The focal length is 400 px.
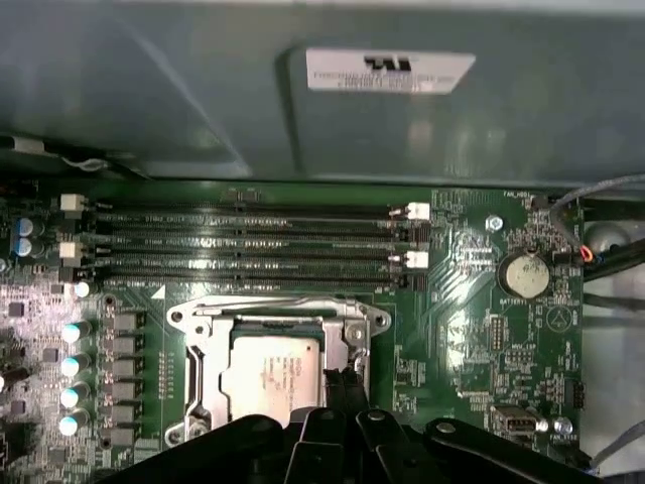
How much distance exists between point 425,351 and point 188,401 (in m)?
0.11

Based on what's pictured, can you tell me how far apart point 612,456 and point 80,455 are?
261 mm

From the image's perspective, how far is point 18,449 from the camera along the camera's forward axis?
0.18 metres

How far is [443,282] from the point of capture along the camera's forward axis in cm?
18.6

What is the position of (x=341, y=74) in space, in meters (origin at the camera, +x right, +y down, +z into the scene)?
(0.004, -0.034, 0.078)

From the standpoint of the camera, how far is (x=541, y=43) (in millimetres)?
65

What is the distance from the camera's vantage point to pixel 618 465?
201 millimetres

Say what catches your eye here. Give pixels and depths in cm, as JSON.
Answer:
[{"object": "cpu", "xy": [270, 374], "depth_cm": 17.6}, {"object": "cover", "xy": [334, 339], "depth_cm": 17.7}]

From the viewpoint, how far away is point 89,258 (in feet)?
0.57

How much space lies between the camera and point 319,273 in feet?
0.60

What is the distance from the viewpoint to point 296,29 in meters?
0.06

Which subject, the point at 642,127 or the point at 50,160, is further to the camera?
the point at 50,160

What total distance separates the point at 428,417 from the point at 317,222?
10.5 centimetres

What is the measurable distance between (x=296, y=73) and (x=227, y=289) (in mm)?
124

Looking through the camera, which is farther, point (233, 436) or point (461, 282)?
point (461, 282)

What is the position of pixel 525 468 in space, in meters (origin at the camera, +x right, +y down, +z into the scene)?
(0.047, 0.050, 0.090)

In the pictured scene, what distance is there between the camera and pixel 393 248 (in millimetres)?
181

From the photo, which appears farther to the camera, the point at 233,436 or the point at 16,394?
the point at 16,394
